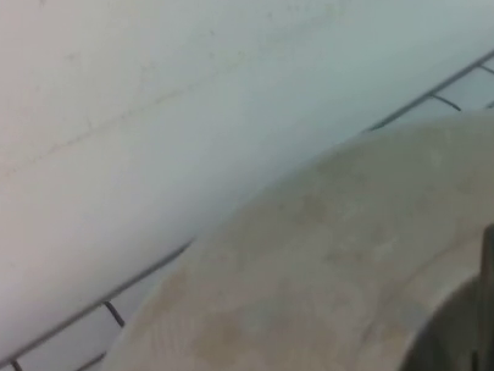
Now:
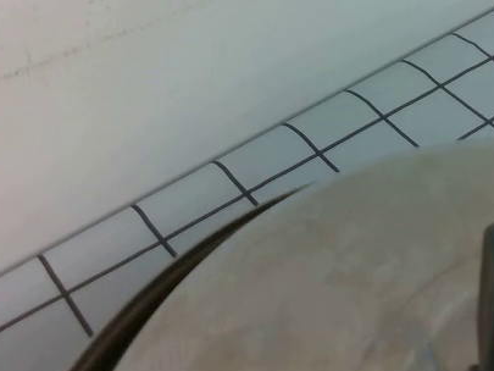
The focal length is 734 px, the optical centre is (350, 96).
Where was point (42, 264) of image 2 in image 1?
[108, 312]
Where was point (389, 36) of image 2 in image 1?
[419, 73]
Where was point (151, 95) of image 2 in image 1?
[200, 148]
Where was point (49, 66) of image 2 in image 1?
[108, 130]
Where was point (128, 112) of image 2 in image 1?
[180, 166]
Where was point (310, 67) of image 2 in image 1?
[345, 110]
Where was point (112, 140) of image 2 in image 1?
[167, 193]
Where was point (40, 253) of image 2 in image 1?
[106, 301]
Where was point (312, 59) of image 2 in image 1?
[347, 102]
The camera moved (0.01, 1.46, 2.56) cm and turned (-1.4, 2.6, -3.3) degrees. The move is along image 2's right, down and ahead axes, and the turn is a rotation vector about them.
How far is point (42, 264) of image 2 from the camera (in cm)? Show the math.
Match in image 1: (108, 312)
Lens distortion: small
Corrected for the turn = (108, 312) rotated by (1.4, -2.6, 3.3) degrees = (61, 281)
Parallax in x = 61 - 42 = 19 px
Pixels from centre = 61 - 350 = -289 px
Depth = (focal length * move right - pixels from centre * move ahead) / parallax = (734 * 0.01 - (-289) * 2.56) / 19 = (7.34 - (-739.84)) / 19 = 747.18 / 19 = 39.3 cm
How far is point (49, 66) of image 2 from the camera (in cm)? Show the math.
Match in image 1: (108, 130)
Lens distortion: small
Corrected for the turn = (108, 130) rotated by (1.4, -2.6, 3.3) degrees = (70, 97)
Parallax in y = 97 - 66 = 31 px
Pixels from centre = 97 - 96 = 1 px
Depth = (focal length * move down - pixels from centre * move ahead) / parallax = (734 * 1.46 - 1 * 2.56) / 31 = (1071.64 - 2.56) / 31 = 1069.08 / 31 = 34.5 cm
